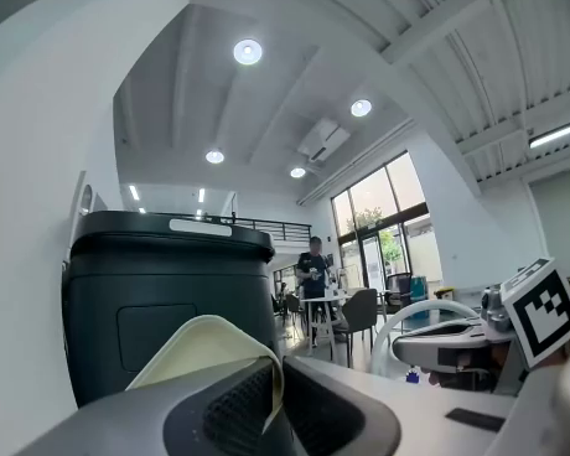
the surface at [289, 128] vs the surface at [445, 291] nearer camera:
surface at [445, 291]
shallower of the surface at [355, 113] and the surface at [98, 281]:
surface at [98, 281]
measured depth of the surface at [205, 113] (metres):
4.4
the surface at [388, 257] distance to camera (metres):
4.8
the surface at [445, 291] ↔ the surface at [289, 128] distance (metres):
5.4
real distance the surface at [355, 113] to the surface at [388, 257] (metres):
3.8
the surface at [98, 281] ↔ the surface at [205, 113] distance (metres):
5.5
